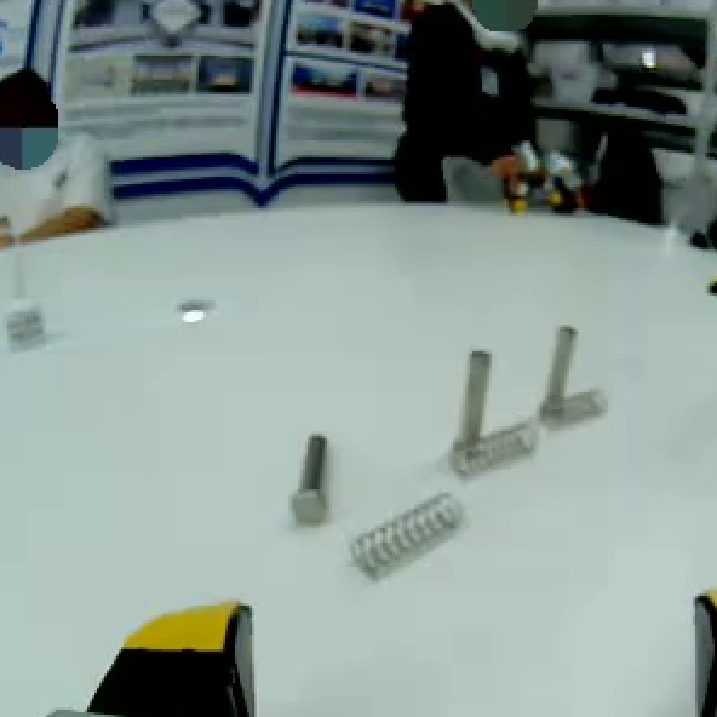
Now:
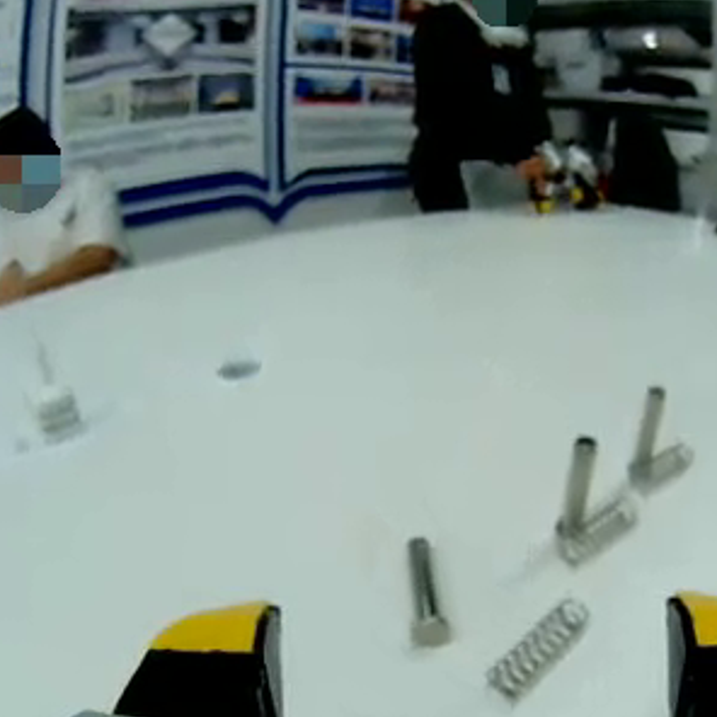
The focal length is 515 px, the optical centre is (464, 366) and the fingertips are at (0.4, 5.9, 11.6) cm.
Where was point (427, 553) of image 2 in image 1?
[323, 448]
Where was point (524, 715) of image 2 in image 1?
[384, 591]
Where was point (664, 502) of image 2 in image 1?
[572, 437]
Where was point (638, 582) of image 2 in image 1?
[528, 500]
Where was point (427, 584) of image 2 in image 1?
[315, 470]
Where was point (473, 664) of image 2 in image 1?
[342, 540]
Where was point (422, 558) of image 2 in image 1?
[317, 450]
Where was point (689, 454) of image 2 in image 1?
[604, 400]
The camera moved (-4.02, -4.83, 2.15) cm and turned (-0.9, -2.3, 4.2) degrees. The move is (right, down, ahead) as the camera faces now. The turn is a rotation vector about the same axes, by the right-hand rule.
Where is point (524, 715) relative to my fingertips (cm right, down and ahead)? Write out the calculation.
Match in image 1: (384, 591)
Lens distortion: too large to triangulate
Depth ≈ 16.5 cm
Right of the camera ≈ 2.3 cm
Down from the camera ≈ 13.5 cm
Offset = (right, down, depth) - fingertips = (2.3, 13.5, 16.5) - (0.4, 5.9, 11.6) = (1.9, 7.6, 4.9) cm
Between the fingers? no
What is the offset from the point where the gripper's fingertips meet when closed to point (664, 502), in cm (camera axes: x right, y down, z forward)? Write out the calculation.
Match in image 1: (572, 437)
Lens distortion: too large to triangulate
Depth ≈ 28.4 cm
Right of the camera ≈ 12.0 cm
Down from the camera ≈ 8.2 cm
Offset = (right, down, depth) - fingertips = (12.0, 8.2, 28.4) - (0.4, 5.9, 11.6) = (11.6, 2.3, 16.8) cm
Between the fingers? no
